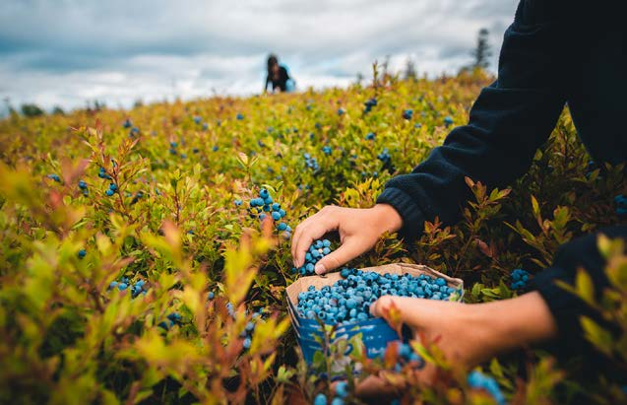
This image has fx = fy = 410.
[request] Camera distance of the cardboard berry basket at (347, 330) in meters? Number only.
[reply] 0.385
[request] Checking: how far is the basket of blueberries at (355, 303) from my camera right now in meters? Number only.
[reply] 0.442
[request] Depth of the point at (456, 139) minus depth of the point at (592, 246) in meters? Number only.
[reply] 0.240
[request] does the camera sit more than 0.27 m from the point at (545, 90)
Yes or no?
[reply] yes
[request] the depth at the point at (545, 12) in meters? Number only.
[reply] 0.494
